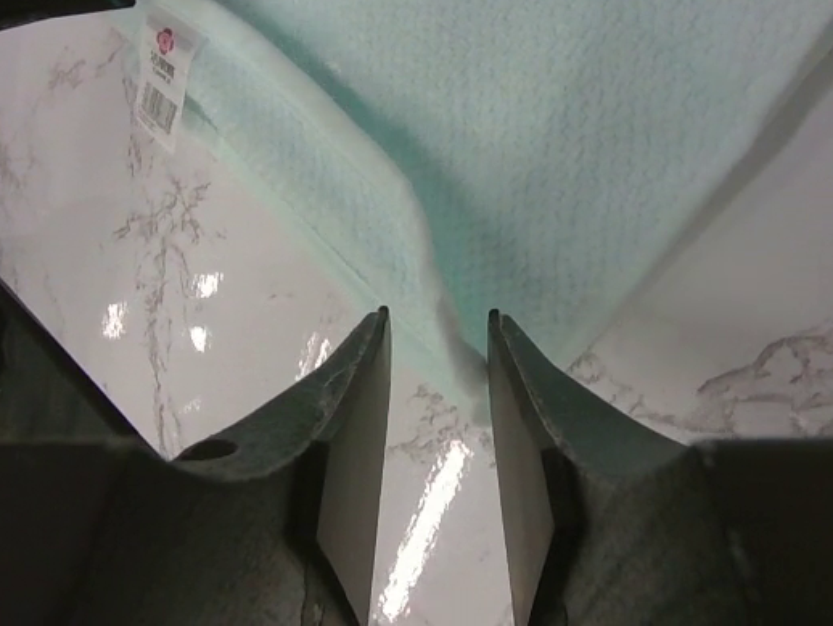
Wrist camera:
Fingertips to the towel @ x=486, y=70, what's the distance?
A) 2.0 centimeters
B) 4.0 centimeters
C) 8.0 centimeters
C)

Tell me the sideways distance I'd have to cover to line up with the white tag.
A) left: 10.4 centimeters
B) right: 10.4 centimeters
A)

Forward gap along the gripper's axis between gripper tips and the white tag?
A) 7.2 centimeters
B) 25.6 centimeters
C) 13.6 centimeters
D) 48.2 centimeters
C)

